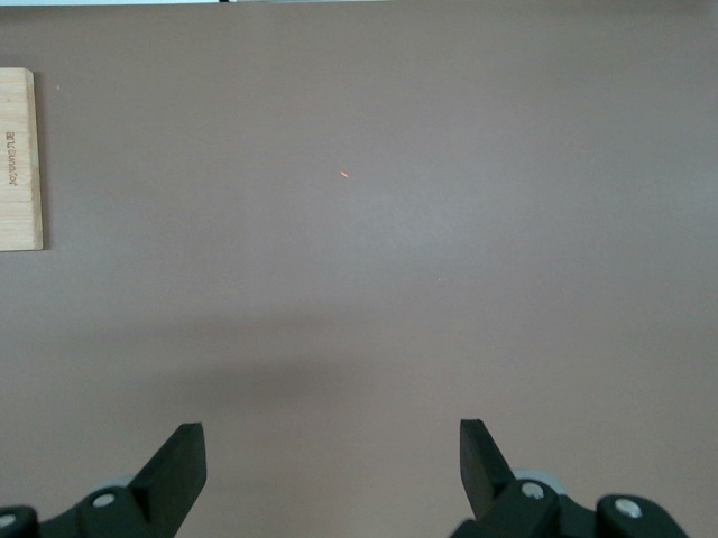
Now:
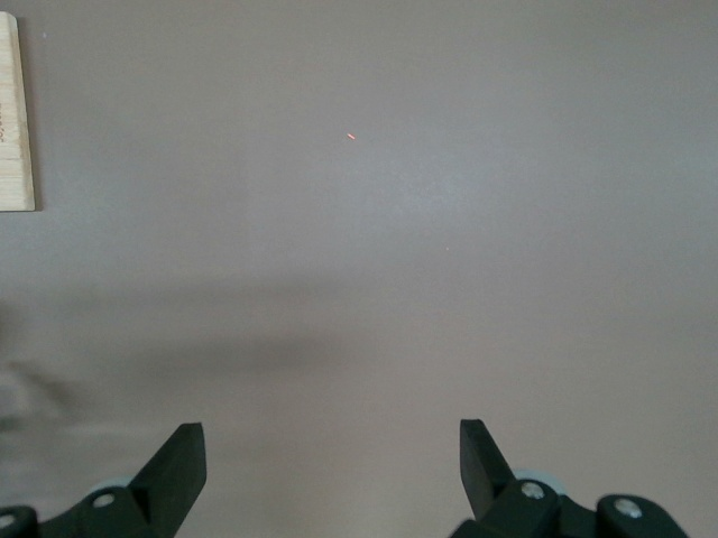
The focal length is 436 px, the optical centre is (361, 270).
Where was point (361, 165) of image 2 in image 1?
[355, 201]
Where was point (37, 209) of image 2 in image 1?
[45, 248]
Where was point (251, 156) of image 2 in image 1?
[250, 194]
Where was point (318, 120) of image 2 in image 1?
[312, 160]
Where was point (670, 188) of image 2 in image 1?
[650, 218]
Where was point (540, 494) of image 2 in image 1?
on the gripper
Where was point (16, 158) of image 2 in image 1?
[27, 200]
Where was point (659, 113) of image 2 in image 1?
[635, 148]
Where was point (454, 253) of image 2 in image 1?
[446, 284]
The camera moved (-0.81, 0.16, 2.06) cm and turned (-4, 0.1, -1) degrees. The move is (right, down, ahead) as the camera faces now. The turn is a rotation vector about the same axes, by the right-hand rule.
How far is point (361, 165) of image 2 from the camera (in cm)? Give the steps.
Match in image 1: (355, 201)
Lens distortion: small
Without the rotation = (355, 201) rotated by (4, -0.1, 1) degrees = (356, 169)
Disparity in x = 356 - 361 = -5 px, too small to triangulate
Estimated depth ≈ 56.7 cm
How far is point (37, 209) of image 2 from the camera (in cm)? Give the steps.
Match in image 1: (45, 248)
Lens distortion: small
Without the rotation = (45, 248) rotated by (4, -0.1, 1) degrees = (42, 212)
Disparity in x = 42 - 37 = 5 px, too small to triangulate
Estimated depth ≈ 56.1 cm
